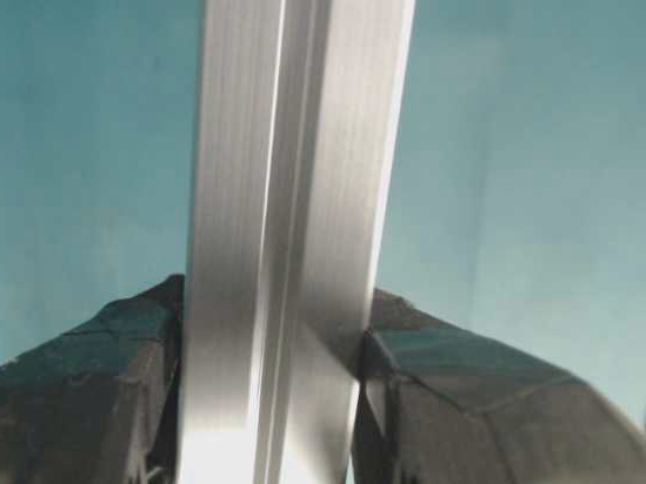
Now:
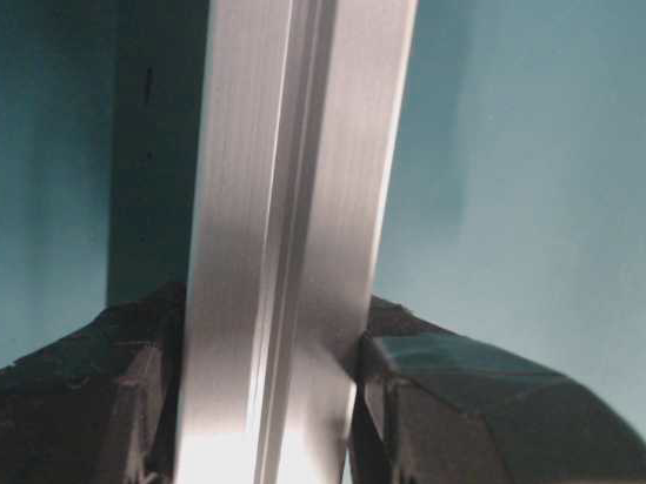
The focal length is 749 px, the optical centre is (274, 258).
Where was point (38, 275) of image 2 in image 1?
[141, 128]
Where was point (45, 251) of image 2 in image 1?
[144, 117]
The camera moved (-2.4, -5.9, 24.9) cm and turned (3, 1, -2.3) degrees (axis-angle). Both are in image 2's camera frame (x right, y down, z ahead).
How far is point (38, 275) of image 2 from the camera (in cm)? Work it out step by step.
Same point in image 1: (141, 128)
Lens distortion: small
Corrected for the turn = (141, 128) rotated by (-3, -1, 2.3) degrees = (133, 162)
Disparity in y = 162 − 275 = -113 px
Pixels from centre = 162 − 258 = -96 px
Depth = (focal length × move down − pixels from centre × move ahead) ÷ disparity = (749 × (-5.9) − (-96) × 24.9) ÷ (-113) = (-4419.1 − (-2390.4)) ÷ (-113) = -2028.7 ÷ (-113) = 18.0 cm
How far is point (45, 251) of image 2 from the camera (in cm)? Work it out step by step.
Same point in image 1: (144, 117)
Lens distortion: small
Corrected for the turn = (144, 117) rotated by (-3, -1, 2.3) degrees = (137, 152)
Disparity in y = 152 − 251 = -99 px
Pixels from centre = 152 − 258 = -106 px
Depth = (focal length × move down − pixels from centre × move ahead) ÷ disparity = (749 × (-5.9) − (-106) × 24.9) ÷ (-99) = (-4419.1 − (-2639.4)) ÷ (-99) = -1779.7 ÷ (-99) = 18.0 cm
